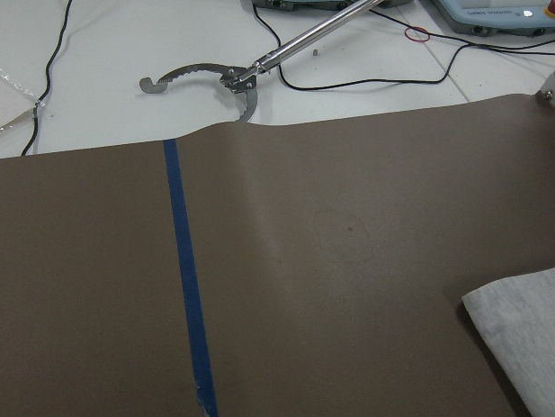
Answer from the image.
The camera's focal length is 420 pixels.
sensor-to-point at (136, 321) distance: 26.2 centimetres
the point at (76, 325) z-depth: 25.8 centimetres
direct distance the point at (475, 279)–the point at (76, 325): 26.9 centimetres
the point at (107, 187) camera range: 32.1 centimetres
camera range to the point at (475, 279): 29.7 centimetres
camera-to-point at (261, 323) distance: 26.6 centimetres
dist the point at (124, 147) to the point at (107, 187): 4.4 centimetres
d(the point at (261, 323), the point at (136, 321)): 7.8 centimetres
